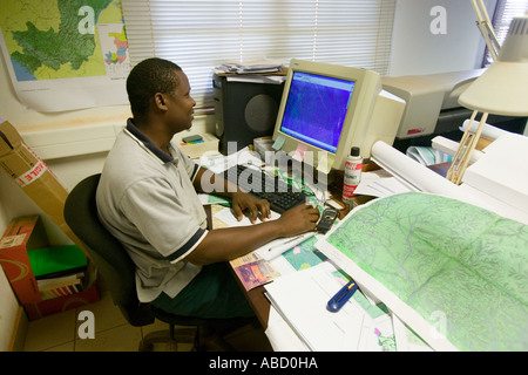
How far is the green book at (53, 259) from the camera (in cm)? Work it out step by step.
Opposite edges: (30, 266), (85, 255)
Actual span parallel to the image plane ≈ 29.1 cm
Span in pixels = √((85 − 30)² + (266 − 255)²) = 56 px
Focal length ≈ 330 px
Distance from the camera = focal length × actual span / span in pixels = 330 × 29.1 / 56 = 171.5 cm
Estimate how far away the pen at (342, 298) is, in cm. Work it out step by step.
Opposite edges: (328, 311), (356, 283)
Actual span parallel to the image plane ≈ 9.3 cm
Span in pixels = √((356 − 328)² + (311 − 283)²) = 40 px
Distance from the camera = focal length × actual span / span in pixels = 330 × 9.3 / 40 = 76.7 cm
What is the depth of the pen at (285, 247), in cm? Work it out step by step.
Opposite edges: (262, 257), (311, 232)
Actual span parallel to the image plane ≈ 16.7 cm
Span in pixels = √((311 − 262)² + (257 − 232)²) = 55 px
Distance from the camera = focal length × actual span / span in pixels = 330 × 16.7 / 55 = 100.2 cm
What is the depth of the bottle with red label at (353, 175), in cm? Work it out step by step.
Opposite edges: (356, 146), (348, 203)
Actual span parallel to the image plane ≈ 20.8 cm
Span in pixels = √((356 − 348)² + (203 − 146)²) = 58 px
Distance from the camera = focal length × actual span / span in pixels = 330 × 20.8 / 58 = 118.3 cm
